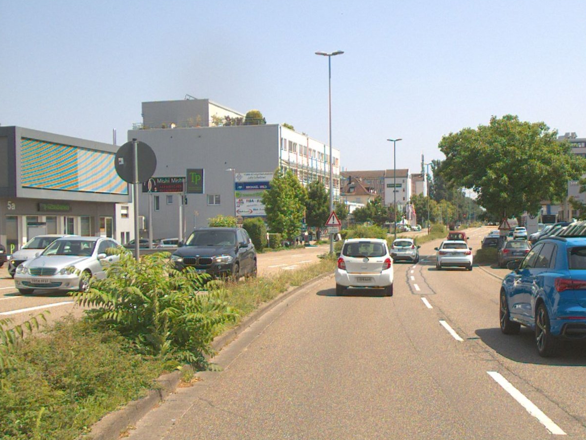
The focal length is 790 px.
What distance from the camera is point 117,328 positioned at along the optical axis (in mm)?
9248

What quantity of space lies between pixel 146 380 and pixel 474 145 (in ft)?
138

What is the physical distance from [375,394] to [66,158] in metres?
45.1

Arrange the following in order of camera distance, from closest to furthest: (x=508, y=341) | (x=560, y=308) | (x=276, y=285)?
(x=560, y=308) → (x=508, y=341) → (x=276, y=285)

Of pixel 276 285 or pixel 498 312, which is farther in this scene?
pixel 276 285

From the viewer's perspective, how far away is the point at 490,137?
46253 millimetres

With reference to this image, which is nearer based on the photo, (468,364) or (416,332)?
(468,364)

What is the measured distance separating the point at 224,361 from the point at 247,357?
12.7 inches

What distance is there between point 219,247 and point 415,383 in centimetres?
1566

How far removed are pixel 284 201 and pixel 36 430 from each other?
73.9 m

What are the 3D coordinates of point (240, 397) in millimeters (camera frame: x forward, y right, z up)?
(7798, -511, -1652)

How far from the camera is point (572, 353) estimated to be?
977 centimetres

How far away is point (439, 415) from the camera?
22.4 feet

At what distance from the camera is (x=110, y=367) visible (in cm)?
674

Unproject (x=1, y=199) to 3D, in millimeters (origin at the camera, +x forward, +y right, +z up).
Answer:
(45411, -16163, 1049)

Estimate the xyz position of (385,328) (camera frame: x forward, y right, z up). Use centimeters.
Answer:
(1363, 159, -179)

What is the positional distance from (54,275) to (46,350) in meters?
13.5

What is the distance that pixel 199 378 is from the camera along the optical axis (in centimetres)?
868

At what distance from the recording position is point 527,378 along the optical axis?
28.3 feet

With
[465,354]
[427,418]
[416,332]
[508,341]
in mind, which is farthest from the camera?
[416,332]

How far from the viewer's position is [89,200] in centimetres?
5221

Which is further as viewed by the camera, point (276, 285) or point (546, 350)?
point (276, 285)

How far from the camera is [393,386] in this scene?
27.1 feet
